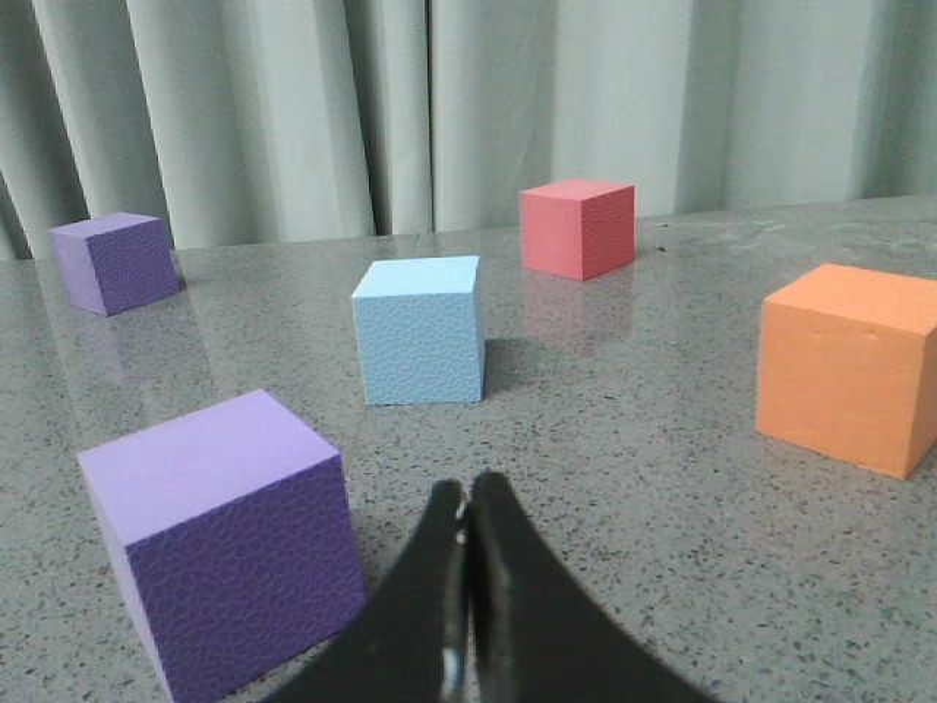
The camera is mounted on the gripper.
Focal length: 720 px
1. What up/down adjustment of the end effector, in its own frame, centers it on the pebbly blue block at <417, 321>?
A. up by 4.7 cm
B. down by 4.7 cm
B
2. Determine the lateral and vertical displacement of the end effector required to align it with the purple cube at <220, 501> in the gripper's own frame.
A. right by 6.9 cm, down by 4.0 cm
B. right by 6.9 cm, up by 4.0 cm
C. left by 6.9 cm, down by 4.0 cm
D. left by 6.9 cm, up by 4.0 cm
C
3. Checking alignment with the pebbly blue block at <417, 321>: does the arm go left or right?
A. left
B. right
A
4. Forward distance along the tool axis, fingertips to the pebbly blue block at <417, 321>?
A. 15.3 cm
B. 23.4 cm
B
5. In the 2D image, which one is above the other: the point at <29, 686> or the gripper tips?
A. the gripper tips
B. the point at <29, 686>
A
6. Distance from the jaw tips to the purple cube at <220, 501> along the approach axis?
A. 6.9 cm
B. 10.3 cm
A
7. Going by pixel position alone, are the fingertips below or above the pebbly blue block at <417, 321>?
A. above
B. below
B
